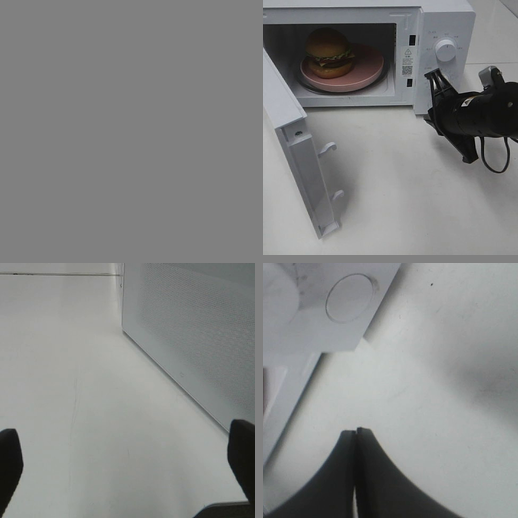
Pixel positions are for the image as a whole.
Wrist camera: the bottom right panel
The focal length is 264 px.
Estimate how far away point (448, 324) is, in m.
0.169
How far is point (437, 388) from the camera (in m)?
0.179
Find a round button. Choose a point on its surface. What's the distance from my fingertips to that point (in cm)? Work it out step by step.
Where the fingertips would meet: at (355, 449), depth ≈ 12.0 cm
Round button: at (349, 297), depth ≈ 16.5 cm
Forward = object depth − fingertip depth = 16.5 − 12.0 = 4.5 cm
Right of the fingertips ≈ -0.4 cm
Down from the fingertips ≈ -8.3 cm
Distance = √(forward² + right² + down²) = √(4.5² + (-0.4)² + (-8.3)²) = 9.4 cm
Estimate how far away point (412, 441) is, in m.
0.200
